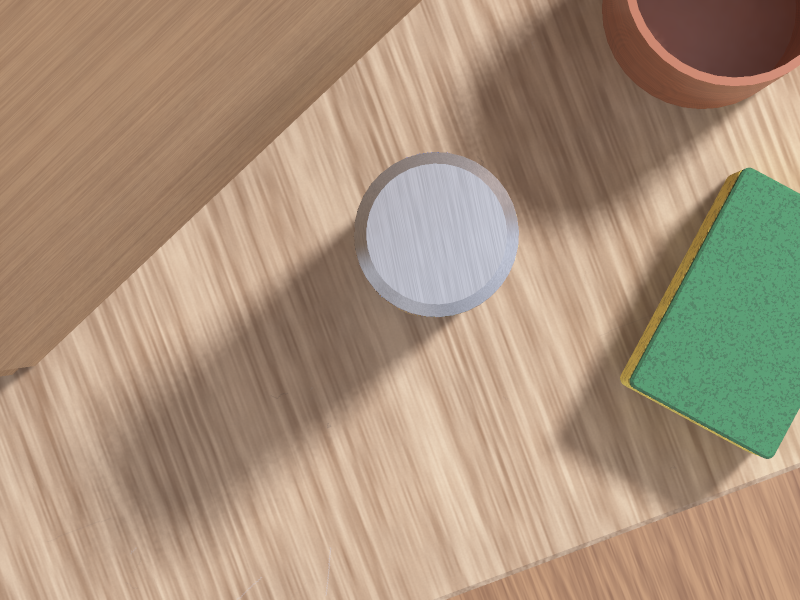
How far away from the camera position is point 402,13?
2.575 feet

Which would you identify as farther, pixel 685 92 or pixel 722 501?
pixel 722 501

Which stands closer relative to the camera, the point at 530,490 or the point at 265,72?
the point at 265,72

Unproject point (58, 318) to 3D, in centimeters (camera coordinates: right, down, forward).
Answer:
(-12.1, 0.7, 73.5)

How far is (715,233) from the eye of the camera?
2.491 feet

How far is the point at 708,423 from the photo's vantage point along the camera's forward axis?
0.759 meters

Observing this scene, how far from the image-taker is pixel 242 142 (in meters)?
0.731

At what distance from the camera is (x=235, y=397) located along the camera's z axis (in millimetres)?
798

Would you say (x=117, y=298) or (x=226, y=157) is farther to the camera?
(x=117, y=298)

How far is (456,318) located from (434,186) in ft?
0.462

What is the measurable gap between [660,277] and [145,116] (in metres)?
0.313

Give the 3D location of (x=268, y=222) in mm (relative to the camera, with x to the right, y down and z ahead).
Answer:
(-50, -30, 798)

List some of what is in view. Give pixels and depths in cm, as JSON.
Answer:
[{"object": "sponge", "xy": [731, 320], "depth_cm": 75.9}]

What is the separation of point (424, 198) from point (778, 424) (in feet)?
0.586

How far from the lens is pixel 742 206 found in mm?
759

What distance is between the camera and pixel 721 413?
2.489 ft

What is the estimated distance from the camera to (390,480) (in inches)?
31.40

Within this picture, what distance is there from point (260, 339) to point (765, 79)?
0.217 meters
